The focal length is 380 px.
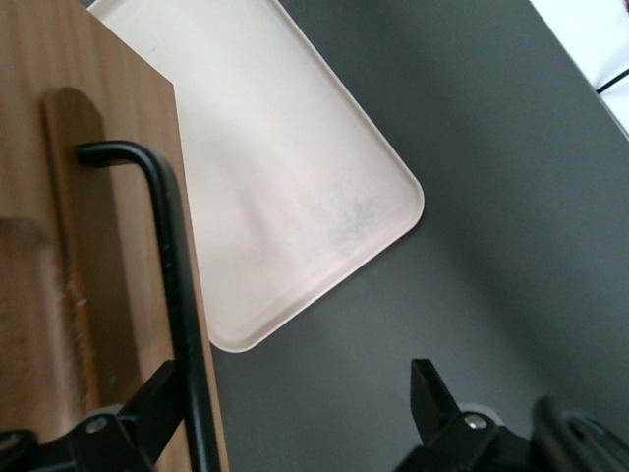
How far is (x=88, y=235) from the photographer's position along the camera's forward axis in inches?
5.63

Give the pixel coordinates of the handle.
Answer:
(172, 247)

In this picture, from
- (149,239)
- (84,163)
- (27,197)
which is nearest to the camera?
(27,197)

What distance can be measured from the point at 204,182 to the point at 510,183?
30.9cm

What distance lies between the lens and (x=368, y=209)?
0.383 m

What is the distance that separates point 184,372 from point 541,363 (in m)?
0.375

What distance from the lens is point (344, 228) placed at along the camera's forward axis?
15.22 inches

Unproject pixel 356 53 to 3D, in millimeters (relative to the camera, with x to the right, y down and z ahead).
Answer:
(37, -182, 375)

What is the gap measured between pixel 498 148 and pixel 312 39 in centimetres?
21.5

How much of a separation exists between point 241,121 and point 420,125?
0.181 m

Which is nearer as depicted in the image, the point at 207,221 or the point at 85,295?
the point at 85,295

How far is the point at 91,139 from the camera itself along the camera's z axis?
15.3 cm

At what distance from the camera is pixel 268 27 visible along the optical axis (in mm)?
381

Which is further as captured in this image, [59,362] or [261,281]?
[261,281]

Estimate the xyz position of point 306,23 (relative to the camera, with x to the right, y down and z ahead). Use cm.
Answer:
(-1.3, -21.4, 37.7)

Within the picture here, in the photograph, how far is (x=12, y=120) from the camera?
11.9cm

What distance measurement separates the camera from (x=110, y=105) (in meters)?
0.169

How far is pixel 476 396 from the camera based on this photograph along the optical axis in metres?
0.386
